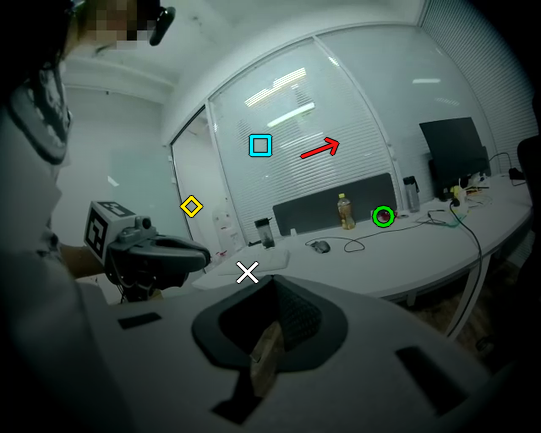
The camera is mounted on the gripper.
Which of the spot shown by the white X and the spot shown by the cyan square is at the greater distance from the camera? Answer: The spot shown by the cyan square
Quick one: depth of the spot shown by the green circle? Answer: 60.3 cm
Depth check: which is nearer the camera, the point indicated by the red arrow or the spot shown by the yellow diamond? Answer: The point indicated by the red arrow
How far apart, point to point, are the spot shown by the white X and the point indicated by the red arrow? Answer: 92.2 cm
